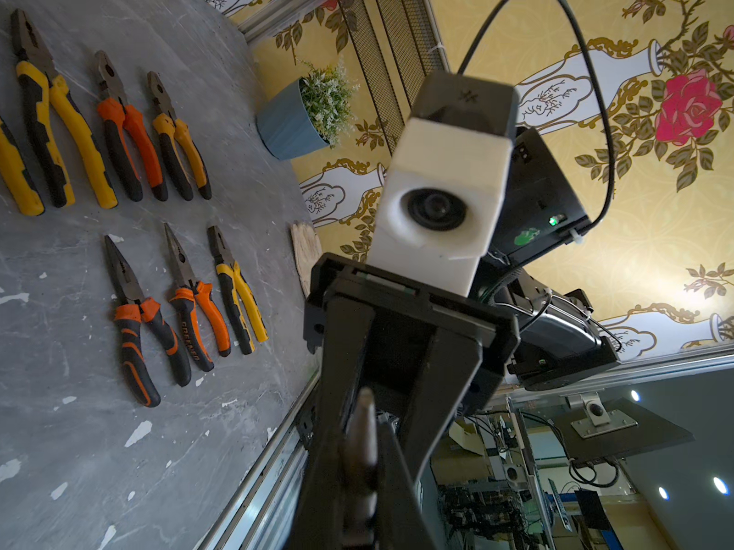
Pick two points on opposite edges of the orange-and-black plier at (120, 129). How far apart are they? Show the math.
Physical size ≈ 4.7 cm
Endpoints: (105, 135), (143, 121)
Apparent size = sqrt((143 - 105)^2 + (135 - 121)^2) = 40 px
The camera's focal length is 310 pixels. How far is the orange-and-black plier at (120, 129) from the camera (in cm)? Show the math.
Depth = focal length * physical size / apparent size = 310 * 4.7 / 40 = 36.4 cm
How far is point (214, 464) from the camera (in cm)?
34.9
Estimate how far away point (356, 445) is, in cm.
7.6
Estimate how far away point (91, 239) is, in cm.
29.6
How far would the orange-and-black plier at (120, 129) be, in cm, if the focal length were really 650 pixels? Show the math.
Depth = focal length * physical size / apparent size = 650 * 4.7 / 40 = 76.4 cm
